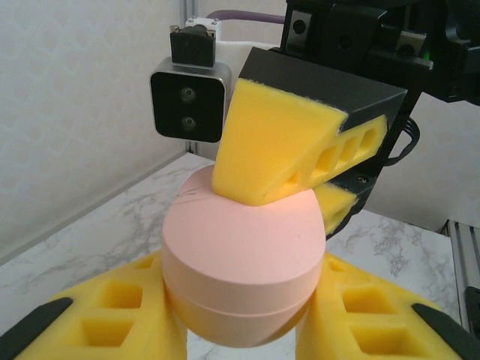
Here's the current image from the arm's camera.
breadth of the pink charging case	3.7 centimetres.
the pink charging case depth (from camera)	6.2 centimetres.
